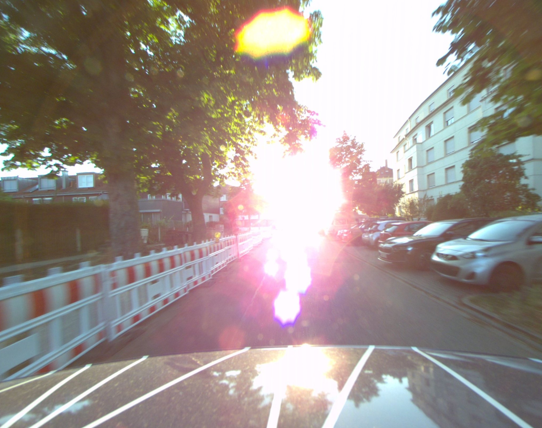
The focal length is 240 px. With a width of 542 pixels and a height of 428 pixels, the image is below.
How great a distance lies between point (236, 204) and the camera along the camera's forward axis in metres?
28.0

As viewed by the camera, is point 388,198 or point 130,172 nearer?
point 130,172

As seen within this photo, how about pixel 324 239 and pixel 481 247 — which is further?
pixel 324 239

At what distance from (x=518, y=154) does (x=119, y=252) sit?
940 inches

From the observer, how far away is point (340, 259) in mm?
10650

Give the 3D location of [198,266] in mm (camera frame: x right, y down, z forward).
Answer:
(-1777, 1333, 6157)

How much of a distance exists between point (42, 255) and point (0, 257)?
4.42 ft

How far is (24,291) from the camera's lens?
214 inches

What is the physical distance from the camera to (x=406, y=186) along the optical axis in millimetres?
32944

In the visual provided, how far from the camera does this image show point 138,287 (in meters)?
4.01

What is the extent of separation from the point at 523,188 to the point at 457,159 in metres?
11.0

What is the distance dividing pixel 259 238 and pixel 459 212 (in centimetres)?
1445

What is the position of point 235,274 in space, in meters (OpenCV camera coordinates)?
(-1.15, 2.08, 8.30)

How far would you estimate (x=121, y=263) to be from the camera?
22.9ft

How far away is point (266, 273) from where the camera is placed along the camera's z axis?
806cm

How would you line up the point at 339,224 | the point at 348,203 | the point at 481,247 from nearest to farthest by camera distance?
the point at 481,247 → the point at 348,203 → the point at 339,224

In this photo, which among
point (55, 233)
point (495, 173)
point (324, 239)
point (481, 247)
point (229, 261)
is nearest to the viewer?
point (481, 247)

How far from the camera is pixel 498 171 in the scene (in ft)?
44.2

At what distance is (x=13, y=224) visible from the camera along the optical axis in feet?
30.2

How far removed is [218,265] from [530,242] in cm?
832

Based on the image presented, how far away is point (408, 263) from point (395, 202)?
2701 centimetres

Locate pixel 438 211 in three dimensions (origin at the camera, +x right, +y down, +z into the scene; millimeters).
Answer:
(12417, -199, 16799)

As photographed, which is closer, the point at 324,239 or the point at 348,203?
the point at 348,203
